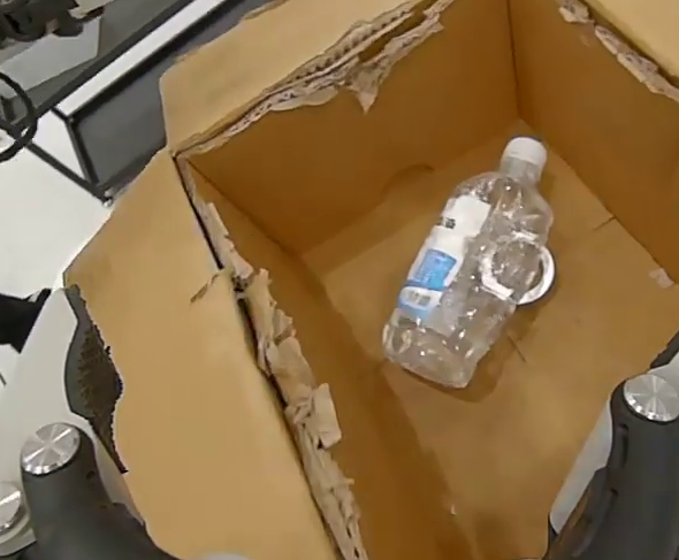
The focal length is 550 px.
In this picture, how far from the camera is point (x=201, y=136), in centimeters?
roughly 33.3 cm
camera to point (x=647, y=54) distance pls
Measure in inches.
roughly 9.2 in
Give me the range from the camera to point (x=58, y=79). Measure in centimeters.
roughly 123.2 cm
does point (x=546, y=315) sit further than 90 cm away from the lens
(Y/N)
N
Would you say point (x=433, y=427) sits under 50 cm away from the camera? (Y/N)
Y
